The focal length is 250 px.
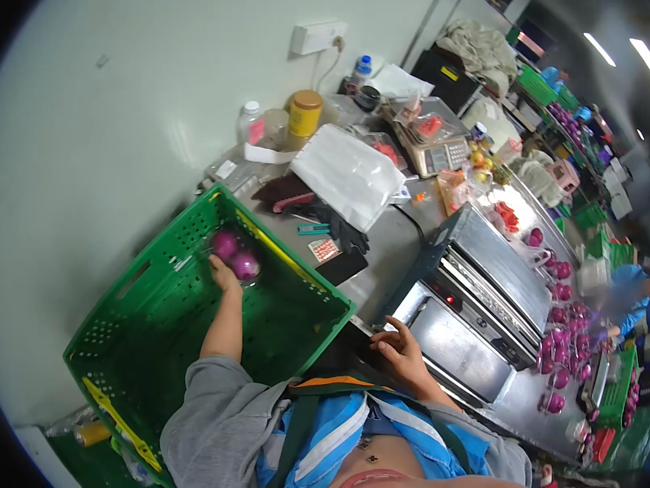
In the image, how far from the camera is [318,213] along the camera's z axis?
692mm

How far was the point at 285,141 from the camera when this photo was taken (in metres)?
0.78

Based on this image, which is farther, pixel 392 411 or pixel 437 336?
pixel 437 336

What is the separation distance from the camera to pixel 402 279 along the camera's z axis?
27.31 inches

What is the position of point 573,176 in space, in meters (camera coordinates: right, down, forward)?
(2.122, -0.572, 1.277)

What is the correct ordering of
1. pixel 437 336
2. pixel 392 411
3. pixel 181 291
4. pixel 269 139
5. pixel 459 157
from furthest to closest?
pixel 459 157
pixel 269 139
pixel 181 291
pixel 437 336
pixel 392 411

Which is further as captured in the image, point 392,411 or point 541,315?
point 541,315

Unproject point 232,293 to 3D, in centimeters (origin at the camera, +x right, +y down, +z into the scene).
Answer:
(-20.3, 10.8, 51.5)

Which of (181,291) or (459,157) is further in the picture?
(459,157)

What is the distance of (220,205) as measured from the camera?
564 millimetres

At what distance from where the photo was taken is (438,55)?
4.060ft

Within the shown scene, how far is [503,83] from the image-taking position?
4.169 ft

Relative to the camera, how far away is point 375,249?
715mm

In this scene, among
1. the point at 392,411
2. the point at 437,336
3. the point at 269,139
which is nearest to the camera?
the point at 392,411

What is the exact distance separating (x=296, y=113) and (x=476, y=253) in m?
0.70

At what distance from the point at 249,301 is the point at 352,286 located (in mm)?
276

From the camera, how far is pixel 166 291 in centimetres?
57.4

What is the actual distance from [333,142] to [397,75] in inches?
32.62

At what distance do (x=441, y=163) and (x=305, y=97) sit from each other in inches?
22.64

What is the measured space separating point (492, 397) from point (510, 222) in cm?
74.5

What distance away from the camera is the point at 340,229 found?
2.280 ft

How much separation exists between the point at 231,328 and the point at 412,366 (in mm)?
338

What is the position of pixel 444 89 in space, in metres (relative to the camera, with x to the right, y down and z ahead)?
(0.809, -1.073, 1.352)
